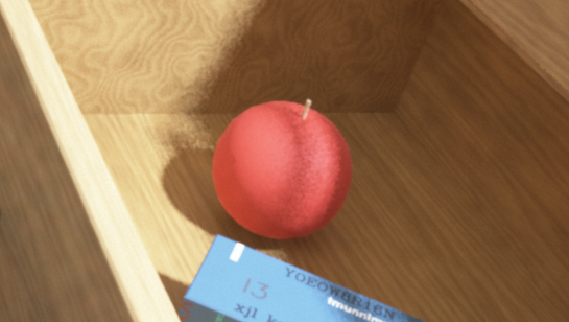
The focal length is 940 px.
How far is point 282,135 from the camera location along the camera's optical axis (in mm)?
458

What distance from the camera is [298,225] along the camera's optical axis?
0.466 m

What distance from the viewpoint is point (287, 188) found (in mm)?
453

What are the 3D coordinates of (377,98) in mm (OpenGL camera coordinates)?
(62, 42, -629)

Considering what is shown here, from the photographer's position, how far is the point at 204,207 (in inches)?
19.58

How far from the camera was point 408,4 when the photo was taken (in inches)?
23.07

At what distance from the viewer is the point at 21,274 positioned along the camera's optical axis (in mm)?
326

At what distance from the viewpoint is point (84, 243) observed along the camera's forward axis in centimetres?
27.0

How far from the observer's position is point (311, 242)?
1.649 feet

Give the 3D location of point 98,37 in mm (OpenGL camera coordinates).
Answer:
(-99, 66, -501)

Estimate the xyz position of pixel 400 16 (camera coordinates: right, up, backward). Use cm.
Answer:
(7.3, 9.1, -58.9)

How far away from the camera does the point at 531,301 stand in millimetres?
522
